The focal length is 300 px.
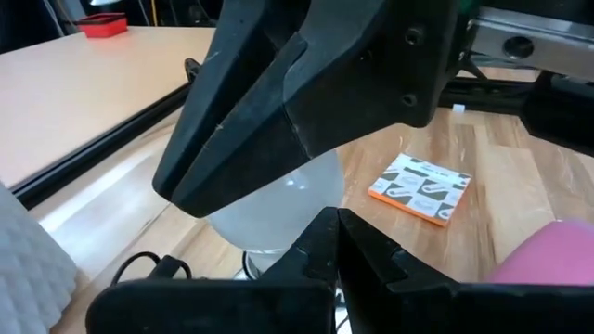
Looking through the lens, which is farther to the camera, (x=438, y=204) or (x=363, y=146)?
(x=363, y=146)

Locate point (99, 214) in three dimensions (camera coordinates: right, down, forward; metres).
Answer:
(-0.202, 0.045, 0.301)

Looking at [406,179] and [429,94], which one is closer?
[429,94]

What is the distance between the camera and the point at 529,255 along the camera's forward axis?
16.0 cm

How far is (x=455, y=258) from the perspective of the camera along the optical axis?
0.235 metres

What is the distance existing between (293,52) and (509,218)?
27.2cm

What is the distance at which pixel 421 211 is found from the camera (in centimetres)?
26.8

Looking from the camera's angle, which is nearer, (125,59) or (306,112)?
(306,112)

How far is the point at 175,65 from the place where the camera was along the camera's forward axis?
26.77 inches

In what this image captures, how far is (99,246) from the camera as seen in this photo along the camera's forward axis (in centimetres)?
26.8

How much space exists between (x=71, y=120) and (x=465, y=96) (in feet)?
2.011

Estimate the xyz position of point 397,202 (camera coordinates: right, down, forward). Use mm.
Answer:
(91, 30, 279)

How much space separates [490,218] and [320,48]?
261 mm

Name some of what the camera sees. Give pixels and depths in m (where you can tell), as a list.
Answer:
- black cord [168,266]
- frosted-white lightbulb [277,209]: 0.110 m

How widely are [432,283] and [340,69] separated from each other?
0.052m

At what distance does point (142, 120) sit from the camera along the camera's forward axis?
0.433 meters

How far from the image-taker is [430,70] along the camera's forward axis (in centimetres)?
8.1

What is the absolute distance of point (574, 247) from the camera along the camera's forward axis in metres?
0.170
